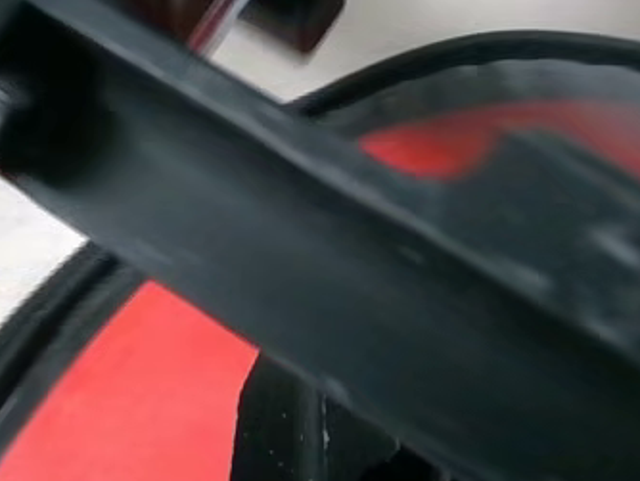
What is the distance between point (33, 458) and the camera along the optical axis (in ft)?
0.330

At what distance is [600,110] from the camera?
0.118 meters

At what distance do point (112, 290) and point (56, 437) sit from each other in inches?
0.82

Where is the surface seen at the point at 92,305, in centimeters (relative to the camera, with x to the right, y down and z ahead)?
(-3.2, 0.9, 10.8)

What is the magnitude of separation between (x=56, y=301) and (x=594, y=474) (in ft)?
0.262

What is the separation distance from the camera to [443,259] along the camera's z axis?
0.049 meters

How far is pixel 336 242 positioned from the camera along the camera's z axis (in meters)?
0.050

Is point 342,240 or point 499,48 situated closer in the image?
point 342,240

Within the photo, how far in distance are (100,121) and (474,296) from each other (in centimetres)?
2.8

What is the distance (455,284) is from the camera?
0.165 ft

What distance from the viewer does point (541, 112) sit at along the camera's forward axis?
120mm

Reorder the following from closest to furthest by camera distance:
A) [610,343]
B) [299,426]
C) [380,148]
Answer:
1. [610,343]
2. [299,426]
3. [380,148]

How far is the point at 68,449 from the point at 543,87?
8.9 cm

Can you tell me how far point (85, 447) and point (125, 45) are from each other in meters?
0.067

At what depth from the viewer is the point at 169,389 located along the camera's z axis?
10.1 cm

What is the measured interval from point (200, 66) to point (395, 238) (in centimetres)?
1.7

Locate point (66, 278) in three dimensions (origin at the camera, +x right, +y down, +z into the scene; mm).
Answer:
(-37, 5, 110)

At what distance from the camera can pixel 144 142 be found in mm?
52

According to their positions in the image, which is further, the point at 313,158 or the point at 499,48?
the point at 499,48

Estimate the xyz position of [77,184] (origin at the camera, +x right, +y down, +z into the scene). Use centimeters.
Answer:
(-1.8, -0.4, 5.5)

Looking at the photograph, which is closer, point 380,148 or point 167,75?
point 167,75

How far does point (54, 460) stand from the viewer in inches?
3.94

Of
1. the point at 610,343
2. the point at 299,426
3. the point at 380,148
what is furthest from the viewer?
the point at 380,148
